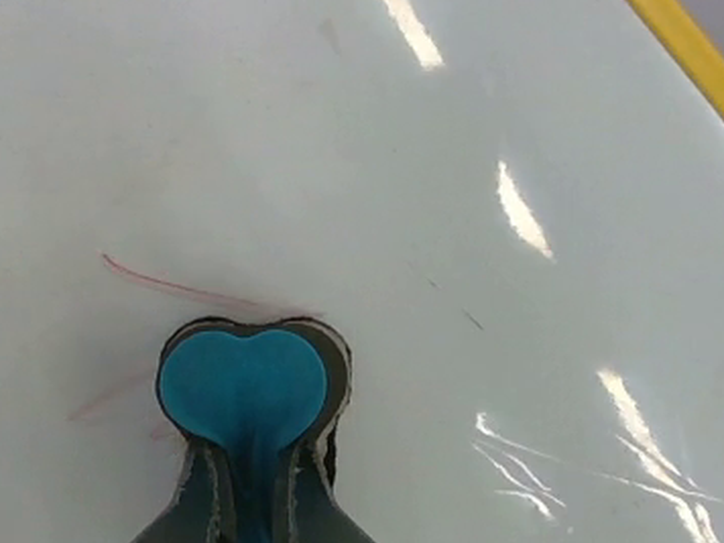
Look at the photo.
<question>Identify the one closer to the camera: the point at (212, 240) or the point at (299, 501).</question>
<answer>point at (299, 501)</answer>
<question>Say how far the point at (466, 297) is from the point at (489, 153). Use centimetres. Number only.</question>
<answer>3.1</answer>
<question>Give me the depth of the point at (466, 297). Use centimetres. Number only.</question>
<answer>18.0</answer>
<question>What depth does the camera see the point at (413, 365) at in centimetres? Number only.</question>
<answer>18.1</answer>
<question>Distance, the point at (295, 196) to the point at (123, 263) in centimetres? Number only.</question>
<answer>4.3</answer>
